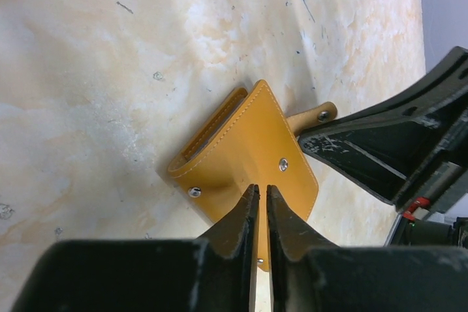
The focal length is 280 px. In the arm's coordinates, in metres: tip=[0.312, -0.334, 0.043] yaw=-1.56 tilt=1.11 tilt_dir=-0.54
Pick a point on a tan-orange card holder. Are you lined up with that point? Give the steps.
Tan-orange card holder: at (243, 151)
Spot straight below the gripper: (224, 187)
Error right in the image ≈ 0.002 m
Error up in the image ≈ 0.021 m
Image right, in the arm's axes = (cos(yaw), sin(yaw)) = (cos(-1.56), sin(-1.56)) = (0.011, -1.000)
Image up, in the arm's axes = (-sin(yaw), cos(yaw)) = (1.000, 0.011)
Move = error right · image right + error up · image up = 0.002 · (0.011, -1.000) + 0.021 · (1.000, 0.011) = (0.021, -0.002) m
New position = tip + move = (0.312, -0.334) + (0.021, -0.002) = (0.333, -0.336) m
Length of the move = √(0.021² + (-0.002)²) = 0.021 m
Lined up (within 0.02 m)? 0.021 ≥ 0.02, so no
